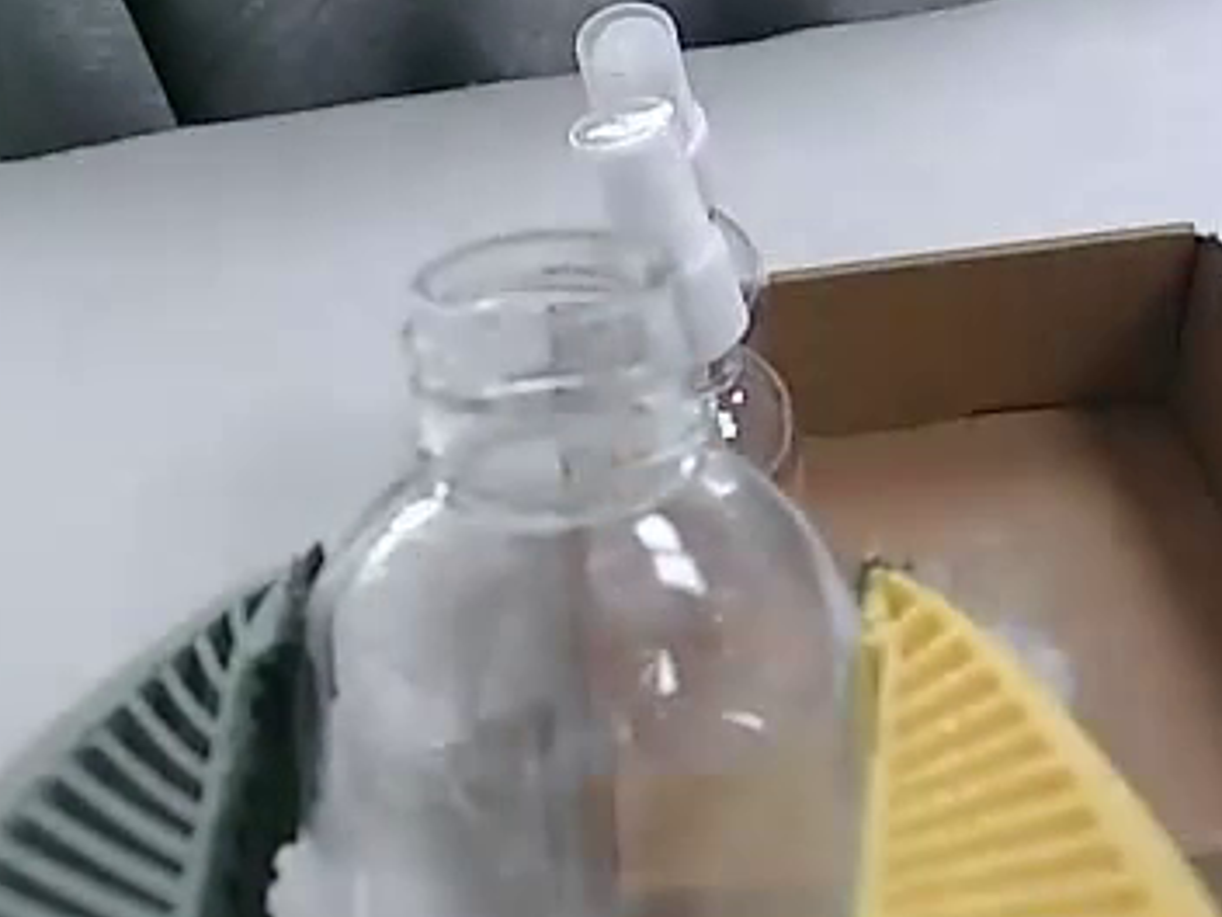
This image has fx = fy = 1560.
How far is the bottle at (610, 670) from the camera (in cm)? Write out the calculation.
Physical size ≈ 3.8 cm
Edge pixels: (317, 670), (852, 670)
Size in pixels = 852 - 317 = 535 px
Distance = focal length · physical size / size in pixels = 1560 · 3.8 / 535 = 11.1 cm
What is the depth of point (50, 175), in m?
0.554
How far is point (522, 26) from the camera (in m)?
0.551
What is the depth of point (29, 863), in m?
0.090
